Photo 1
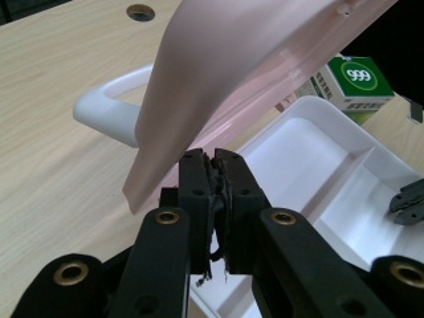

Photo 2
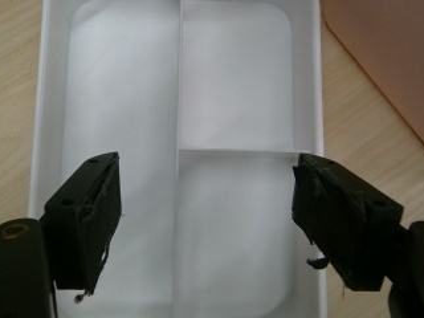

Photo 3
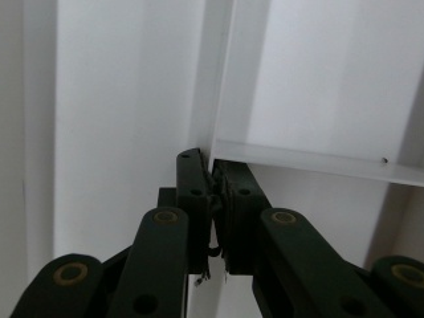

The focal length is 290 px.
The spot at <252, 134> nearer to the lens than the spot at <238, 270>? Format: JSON {"answer": false}
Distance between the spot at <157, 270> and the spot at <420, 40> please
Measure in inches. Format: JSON {"answer_in": 7.0}
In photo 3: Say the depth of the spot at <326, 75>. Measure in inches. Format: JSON {"answer_in": 6.4}
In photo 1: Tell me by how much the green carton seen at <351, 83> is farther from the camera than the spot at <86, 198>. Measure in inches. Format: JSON {"answer_in": 3.9}
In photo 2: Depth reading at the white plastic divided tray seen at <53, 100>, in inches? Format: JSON {"answer_in": 6.7}
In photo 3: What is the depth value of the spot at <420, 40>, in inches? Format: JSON {"answer_in": 6.3}
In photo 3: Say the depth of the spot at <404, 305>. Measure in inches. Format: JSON {"answer_in": 2.2}
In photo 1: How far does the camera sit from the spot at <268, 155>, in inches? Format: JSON {"answer_in": 10.6}
